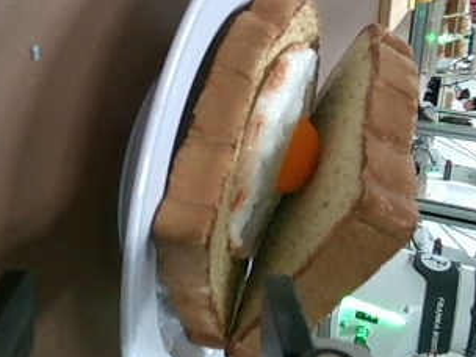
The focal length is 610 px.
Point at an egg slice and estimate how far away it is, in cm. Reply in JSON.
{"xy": [285, 94], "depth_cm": 22.7}
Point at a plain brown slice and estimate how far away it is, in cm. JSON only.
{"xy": [202, 277], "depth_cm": 20.0}
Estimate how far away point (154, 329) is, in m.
0.202
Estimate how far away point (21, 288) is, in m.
0.148
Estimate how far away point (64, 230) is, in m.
0.198
